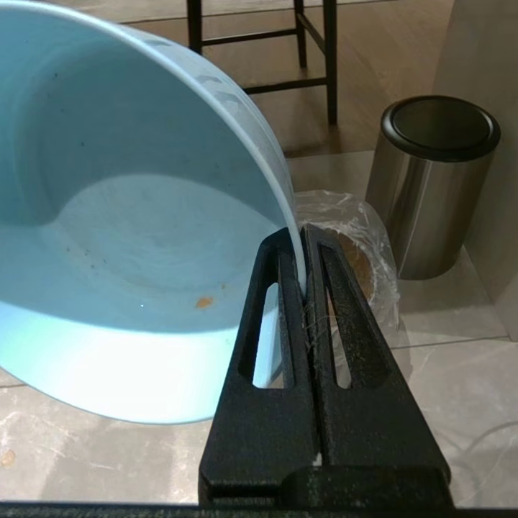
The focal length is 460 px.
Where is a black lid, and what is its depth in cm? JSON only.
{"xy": [436, 126], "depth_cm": 80.9}
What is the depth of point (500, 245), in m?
0.867
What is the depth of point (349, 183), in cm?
121.3
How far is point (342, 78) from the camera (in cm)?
159.4
